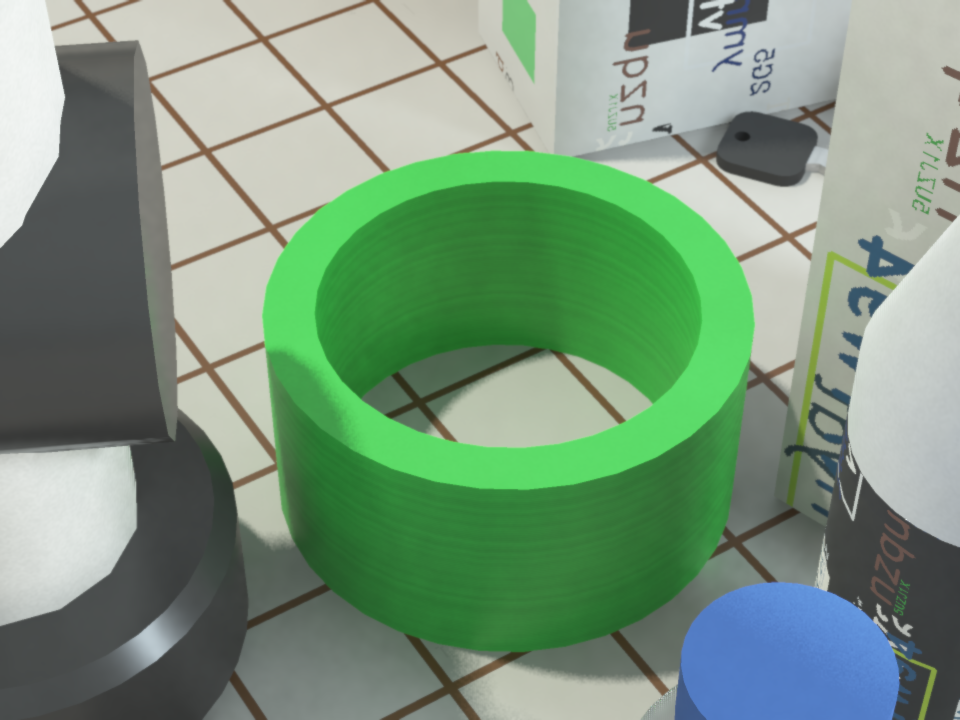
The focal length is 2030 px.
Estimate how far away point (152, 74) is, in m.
0.530
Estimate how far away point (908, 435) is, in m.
0.297
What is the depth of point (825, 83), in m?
0.517
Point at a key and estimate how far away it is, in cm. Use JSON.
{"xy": [770, 149], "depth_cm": 50.3}
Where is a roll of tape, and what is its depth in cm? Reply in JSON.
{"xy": [507, 509], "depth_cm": 36.8}
